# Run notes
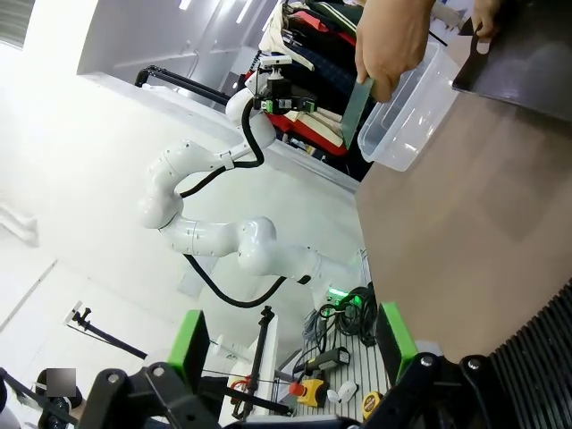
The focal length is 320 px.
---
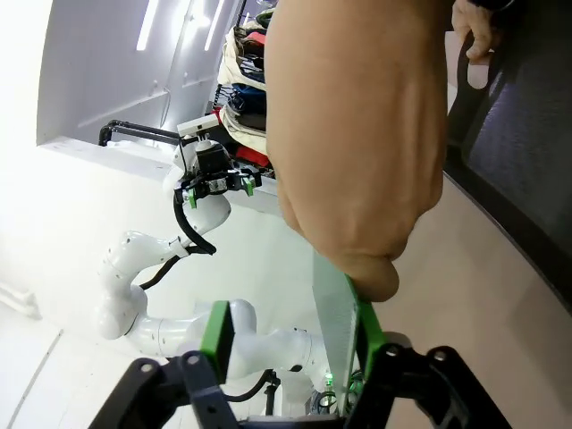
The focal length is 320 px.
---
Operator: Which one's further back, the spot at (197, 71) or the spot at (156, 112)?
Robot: spot at (197, 71)
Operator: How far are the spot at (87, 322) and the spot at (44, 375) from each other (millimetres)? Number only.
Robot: 697
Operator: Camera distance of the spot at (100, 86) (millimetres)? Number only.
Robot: 2178
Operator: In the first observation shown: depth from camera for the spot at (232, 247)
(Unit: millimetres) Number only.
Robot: 955
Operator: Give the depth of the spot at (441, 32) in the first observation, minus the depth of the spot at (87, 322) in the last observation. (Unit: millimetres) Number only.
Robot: 362
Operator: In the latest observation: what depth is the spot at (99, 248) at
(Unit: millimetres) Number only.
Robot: 1971
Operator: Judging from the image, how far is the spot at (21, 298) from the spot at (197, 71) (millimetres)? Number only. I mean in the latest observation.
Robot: 4161
